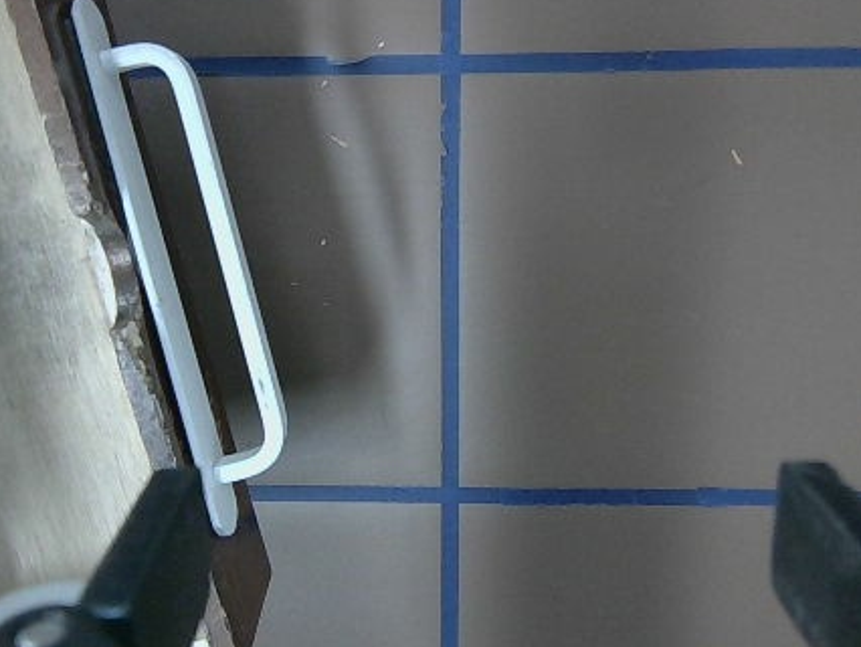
Edge to edge, the long white bar handle spans 4 centimetres.
The long white bar handle is at a depth of 34 centimetres.
Taking its longest dimension, the long white bar handle measures about 16 centimetres.
